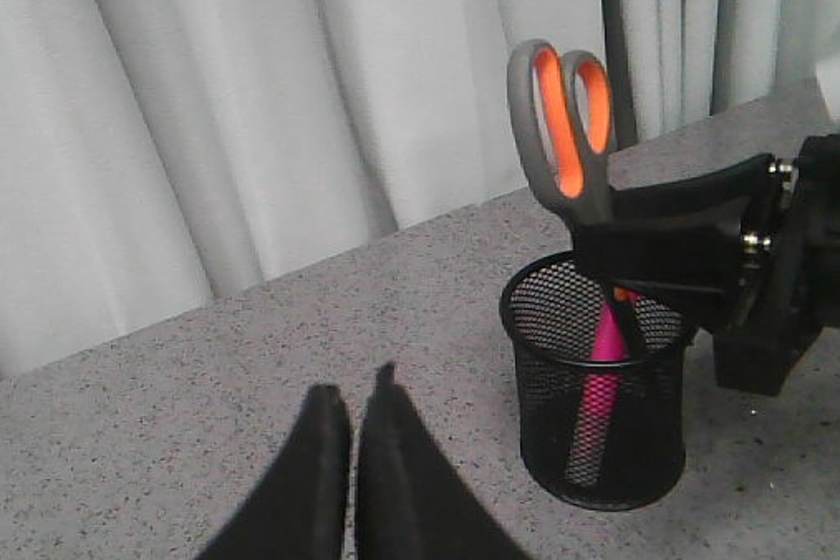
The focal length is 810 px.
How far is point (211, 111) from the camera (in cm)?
54.7
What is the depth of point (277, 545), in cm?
7.3
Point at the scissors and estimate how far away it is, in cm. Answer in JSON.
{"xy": [544, 78], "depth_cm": 30.0}
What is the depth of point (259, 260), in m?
0.614
